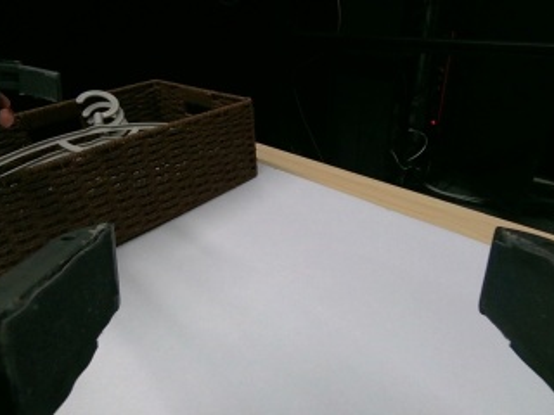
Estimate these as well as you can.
distance camera to the point at (210, 97): 584 millimetres
distance camera to the point at (520, 73): 1221 millimetres
distance camera to the point at (314, 137): 1656 millimetres
distance camera to the point at (135, 172): 425 millimetres
distance camera to the point at (122, 367): 298 millimetres
distance camera to the point at (456, 332): 309 millimetres
real distance the point at (210, 97) to the point at (122, 367): 417 millimetres
the point at (142, 211) z distance from camera: 445 millimetres
